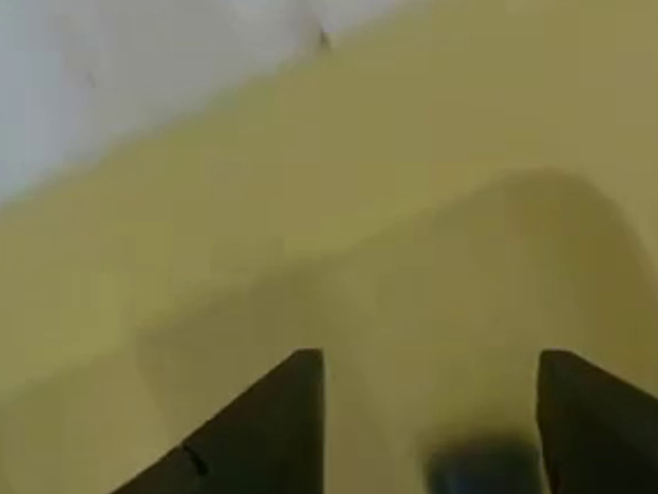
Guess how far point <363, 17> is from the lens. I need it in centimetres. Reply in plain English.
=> The range from the camera to point <363, 17> is 14.2 centimetres.
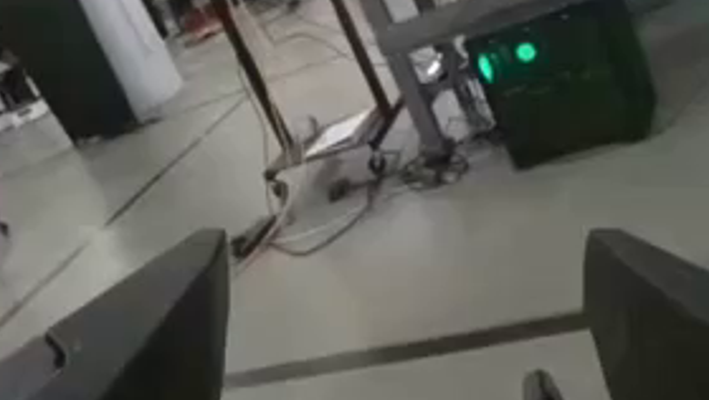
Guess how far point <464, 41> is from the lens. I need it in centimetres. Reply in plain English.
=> The range from the camera to point <464, 41> is 264.7 centimetres.
